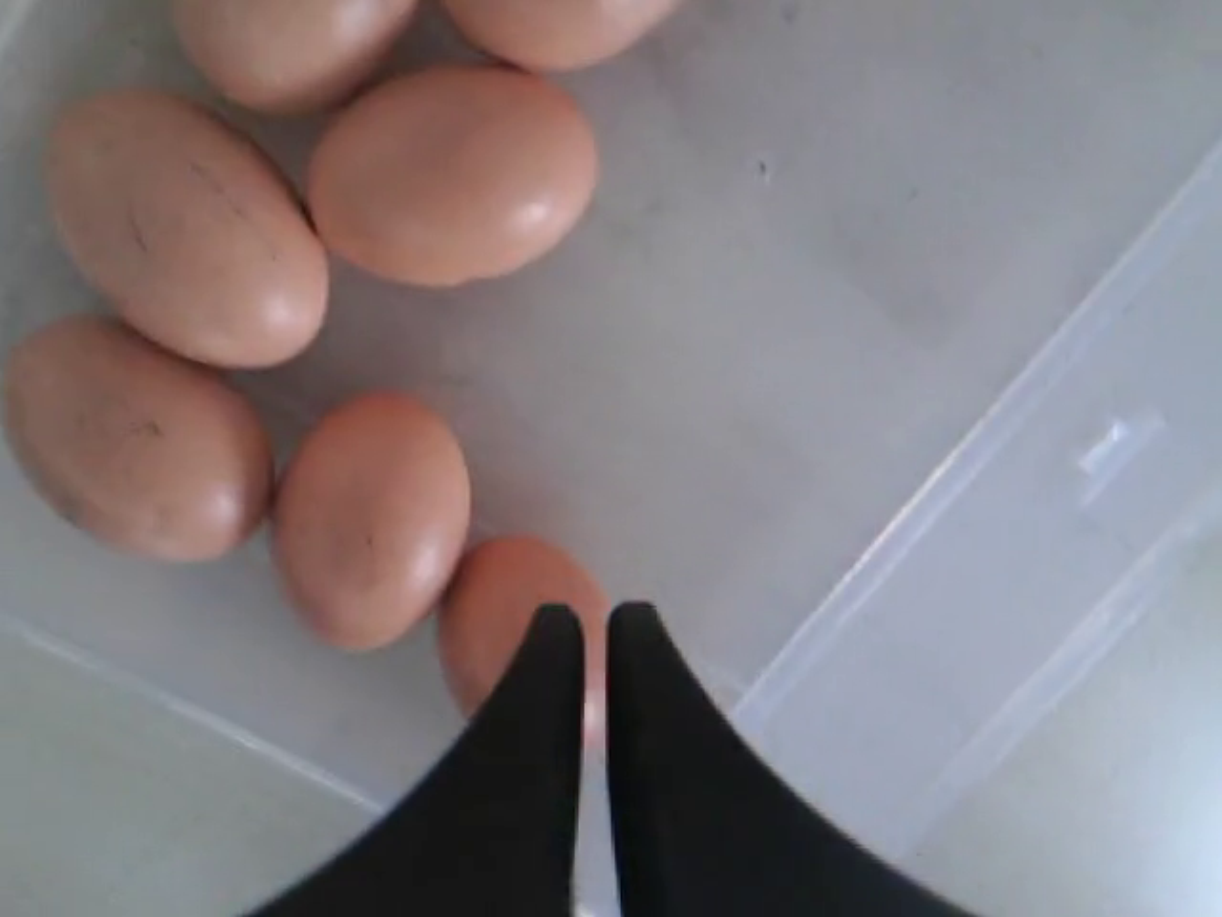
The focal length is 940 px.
How far back from the lens is the brown egg located at 461,170, in cm? Digits only.

17.6

width of the brown egg located at 461,170, in cm? Digits only.

5.5

